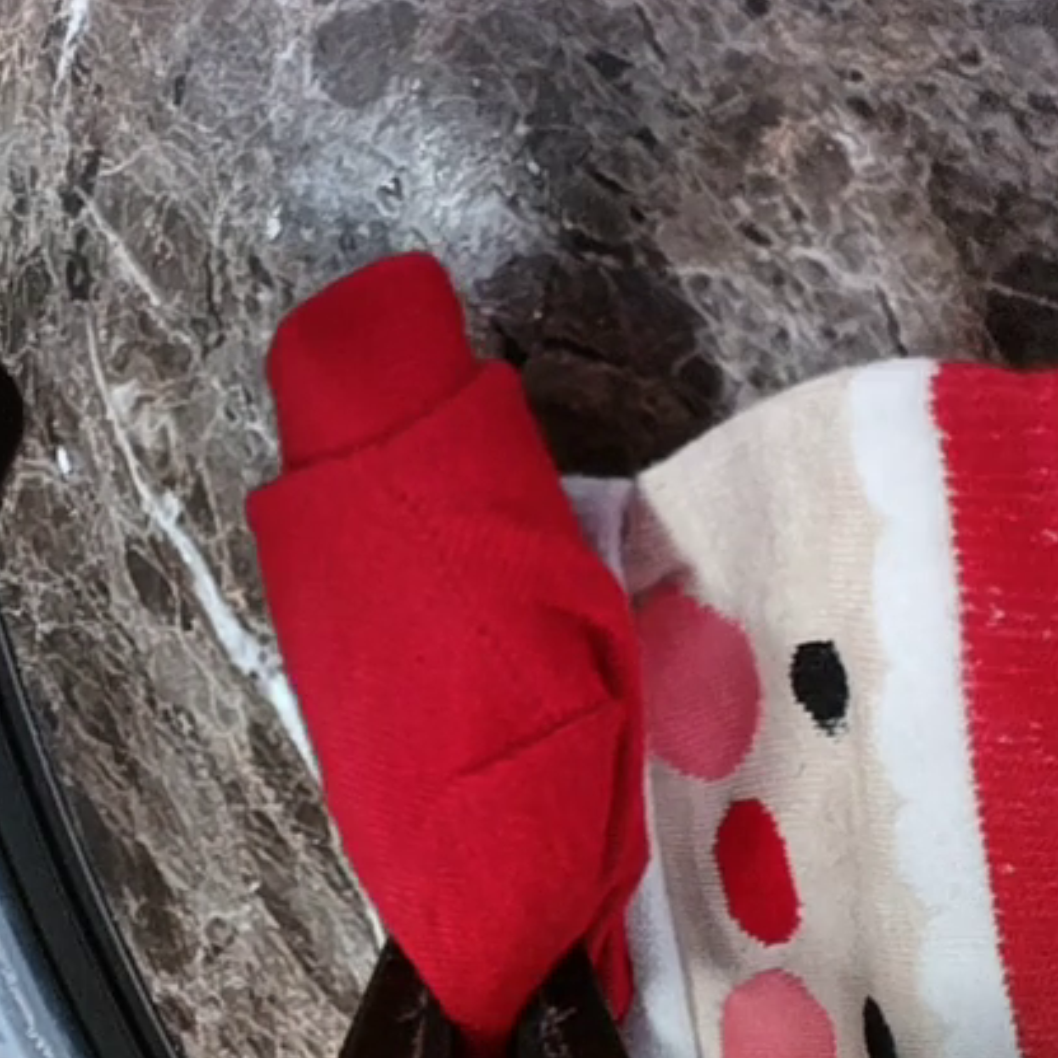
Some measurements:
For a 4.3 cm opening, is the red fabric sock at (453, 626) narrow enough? yes
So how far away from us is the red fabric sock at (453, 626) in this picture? 7 cm or so.
